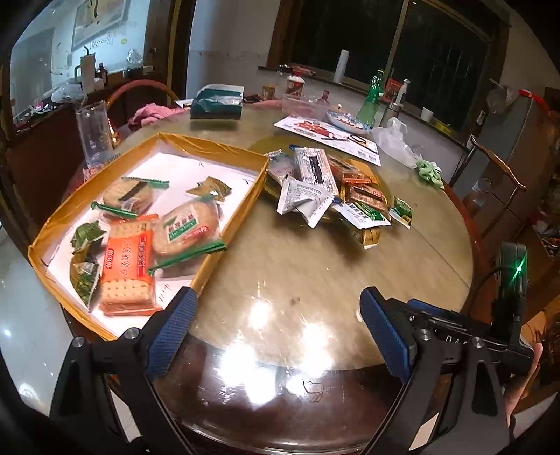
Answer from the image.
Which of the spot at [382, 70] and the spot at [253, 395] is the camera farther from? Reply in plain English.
I'd go with the spot at [382, 70].
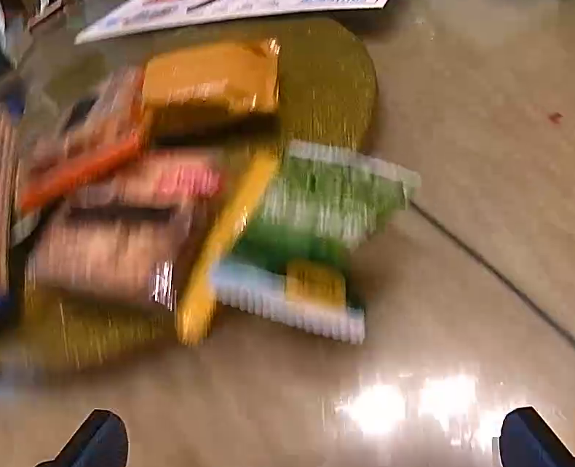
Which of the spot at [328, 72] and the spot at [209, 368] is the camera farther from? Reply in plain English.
I'd go with the spot at [328, 72].
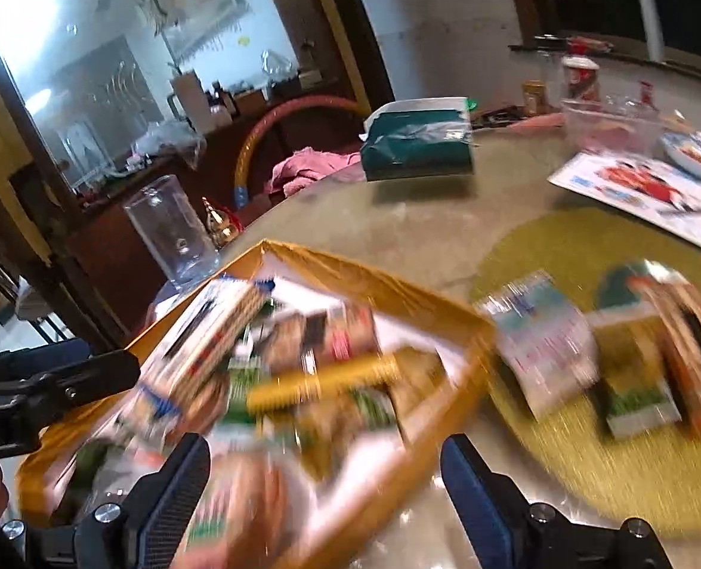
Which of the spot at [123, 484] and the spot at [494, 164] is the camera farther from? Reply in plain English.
I'd go with the spot at [494, 164].
